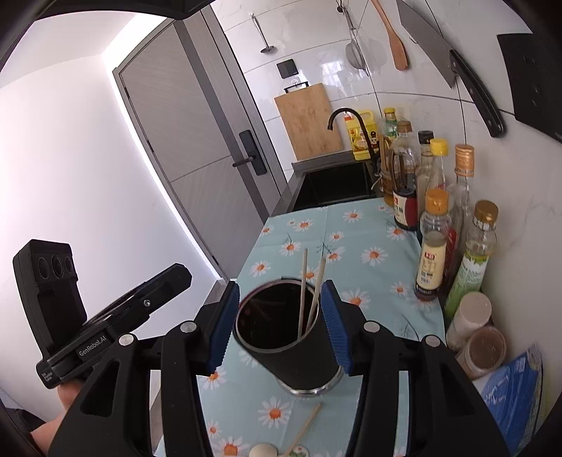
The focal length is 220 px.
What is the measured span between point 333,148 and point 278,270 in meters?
0.77

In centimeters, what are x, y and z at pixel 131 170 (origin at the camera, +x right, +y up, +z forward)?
(-105.8, 45.2, 123.9)

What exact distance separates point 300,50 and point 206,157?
86.3 centimetres

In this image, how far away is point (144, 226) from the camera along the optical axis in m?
1.33

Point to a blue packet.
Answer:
(516, 394)

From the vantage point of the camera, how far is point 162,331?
1.32 meters

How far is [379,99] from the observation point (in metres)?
0.77

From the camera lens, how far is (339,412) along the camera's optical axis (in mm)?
219

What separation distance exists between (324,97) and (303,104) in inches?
4.40

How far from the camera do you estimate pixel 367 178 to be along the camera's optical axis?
3.151 feet

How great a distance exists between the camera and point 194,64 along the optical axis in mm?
893

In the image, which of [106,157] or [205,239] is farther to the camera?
[205,239]

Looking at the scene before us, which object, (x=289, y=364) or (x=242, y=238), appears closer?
(x=289, y=364)

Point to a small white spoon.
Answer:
[263, 450]

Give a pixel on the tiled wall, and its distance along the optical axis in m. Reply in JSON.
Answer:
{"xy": [421, 108], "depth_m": 0.351}

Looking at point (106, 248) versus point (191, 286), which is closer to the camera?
point (106, 248)

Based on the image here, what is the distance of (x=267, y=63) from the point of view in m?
0.83

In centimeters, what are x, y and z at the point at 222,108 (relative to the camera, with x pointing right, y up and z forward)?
(-31.9, 71.1, 105.3)

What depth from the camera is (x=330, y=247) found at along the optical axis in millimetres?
535

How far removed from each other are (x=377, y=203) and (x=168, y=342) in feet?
2.18
